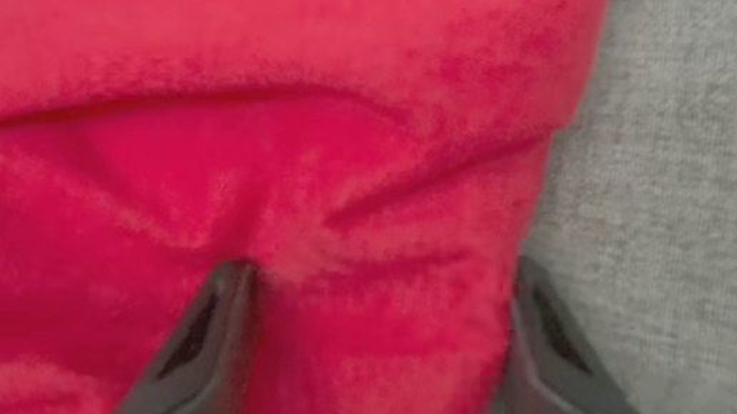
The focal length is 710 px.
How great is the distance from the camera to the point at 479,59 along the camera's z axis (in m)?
0.084

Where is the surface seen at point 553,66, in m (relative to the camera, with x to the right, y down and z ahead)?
(0.023, -0.018, 0.086)

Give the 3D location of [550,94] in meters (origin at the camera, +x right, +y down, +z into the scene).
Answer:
(0.023, -0.014, 0.087)

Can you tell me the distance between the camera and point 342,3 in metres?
0.088

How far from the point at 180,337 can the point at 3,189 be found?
40 millimetres

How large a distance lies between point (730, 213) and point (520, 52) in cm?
3.3

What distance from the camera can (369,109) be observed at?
0.090 m

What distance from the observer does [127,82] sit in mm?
97

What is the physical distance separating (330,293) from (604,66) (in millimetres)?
49

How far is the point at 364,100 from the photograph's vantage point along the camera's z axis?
9.0cm

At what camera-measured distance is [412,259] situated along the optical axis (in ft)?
0.298

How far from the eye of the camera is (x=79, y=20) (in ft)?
0.324

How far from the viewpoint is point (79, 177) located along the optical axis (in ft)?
0.341

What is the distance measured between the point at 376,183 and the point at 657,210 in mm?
36

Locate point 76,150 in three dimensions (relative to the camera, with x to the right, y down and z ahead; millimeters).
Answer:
(-45, -9, 106)

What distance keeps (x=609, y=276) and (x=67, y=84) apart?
7.9 cm

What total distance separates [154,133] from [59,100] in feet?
0.047

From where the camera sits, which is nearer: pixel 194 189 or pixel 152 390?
pixel 152 390

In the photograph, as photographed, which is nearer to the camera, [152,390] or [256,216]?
[152,390]

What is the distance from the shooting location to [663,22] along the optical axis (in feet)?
0.307
